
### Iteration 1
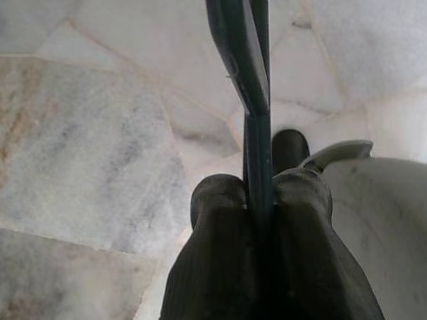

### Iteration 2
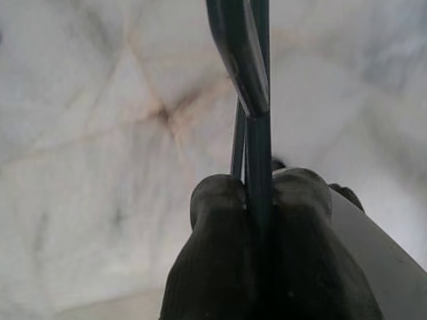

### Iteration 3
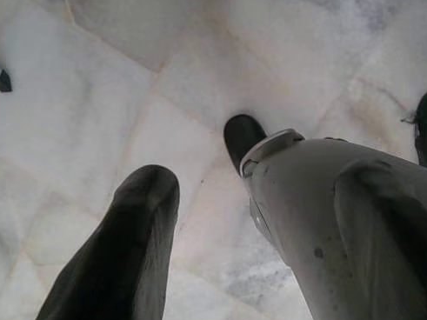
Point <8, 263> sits 0.692 meters from the camera.
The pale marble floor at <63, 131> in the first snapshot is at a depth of 0.641 meters.
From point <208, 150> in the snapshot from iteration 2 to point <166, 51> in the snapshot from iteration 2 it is 0.177 meters.
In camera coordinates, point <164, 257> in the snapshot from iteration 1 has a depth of 0.650 meters.
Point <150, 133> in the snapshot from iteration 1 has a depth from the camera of 0.621 meters.
